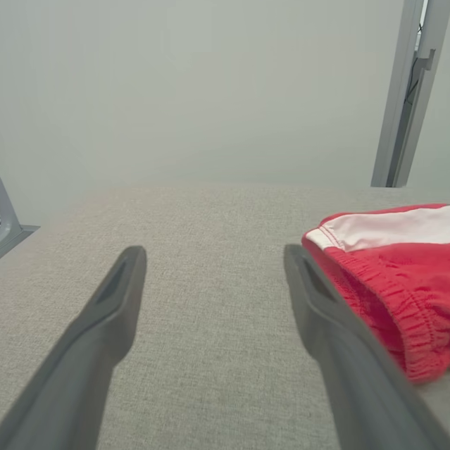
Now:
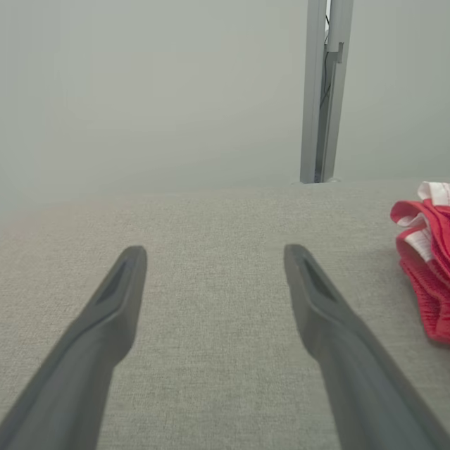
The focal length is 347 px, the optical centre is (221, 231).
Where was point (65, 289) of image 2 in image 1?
[162, 256]
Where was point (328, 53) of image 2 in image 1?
[417, 60]
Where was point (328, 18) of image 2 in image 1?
[421, 25]
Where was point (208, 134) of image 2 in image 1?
[284, 130]
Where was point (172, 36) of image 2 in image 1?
[262, 32]
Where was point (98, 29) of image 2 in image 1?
[192, 23]
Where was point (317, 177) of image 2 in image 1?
[389, 181]
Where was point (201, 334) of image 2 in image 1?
[290, 308]
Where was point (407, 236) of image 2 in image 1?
moved
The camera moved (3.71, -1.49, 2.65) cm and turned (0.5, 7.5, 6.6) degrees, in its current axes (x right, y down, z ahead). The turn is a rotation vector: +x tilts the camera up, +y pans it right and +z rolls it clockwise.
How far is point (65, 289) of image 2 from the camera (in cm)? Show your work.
Match in image 1: (162, 256)
Lens distortion: small
Without the rotation = (162, 256) rotated by (-0.5, -7.5, -6.6) degrees = (118, 269)
Shift in x = 118 - 65 = 53 px
Pixels from centre = 118 - 221 = -103 px
Depth = (focal length * move right - pixels from centre * move ahead) / shift = (347 * 3.71 - (-103) * 2.65) / 53 = (1287.37 - (-272.95)) / 53 = 1560.32 / 53 = 29.4 cm
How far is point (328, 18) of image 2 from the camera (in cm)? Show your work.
Match in image 1: (421, 25)
Lens distortion: too large to triangulate
Estimated depth ≈ 59.6 cm
